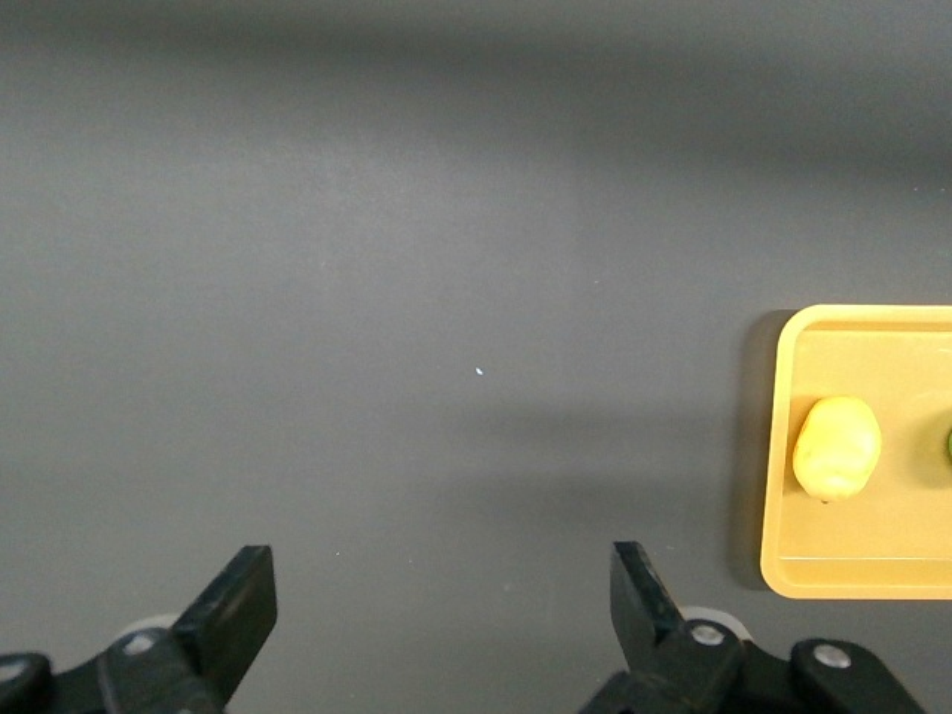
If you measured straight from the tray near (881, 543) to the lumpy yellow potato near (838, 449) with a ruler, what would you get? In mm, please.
around 138 mm
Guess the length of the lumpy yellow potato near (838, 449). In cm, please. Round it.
around 9 cm
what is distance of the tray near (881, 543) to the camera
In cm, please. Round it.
around 54 cm
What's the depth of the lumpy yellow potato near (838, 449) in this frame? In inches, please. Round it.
around 19 in
